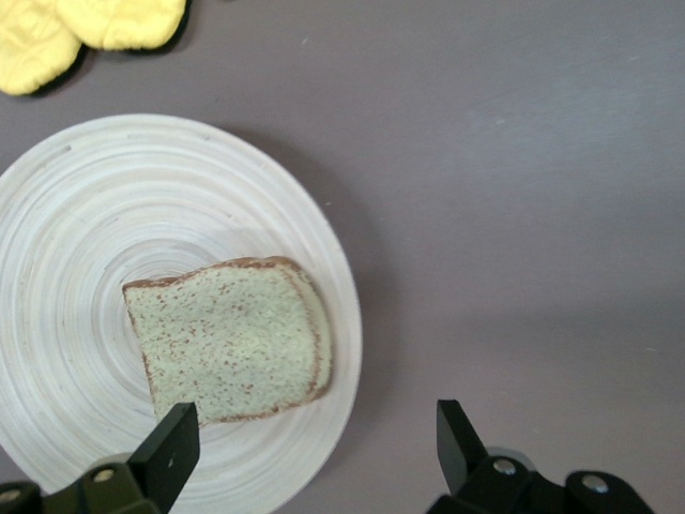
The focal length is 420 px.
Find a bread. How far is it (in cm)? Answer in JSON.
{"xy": [233, 332], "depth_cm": 27.6}
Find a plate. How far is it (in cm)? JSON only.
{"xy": [122, 198], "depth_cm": 29.4}
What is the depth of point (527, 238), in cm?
27.5
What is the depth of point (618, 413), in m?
0.276
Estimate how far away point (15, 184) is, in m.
0.292
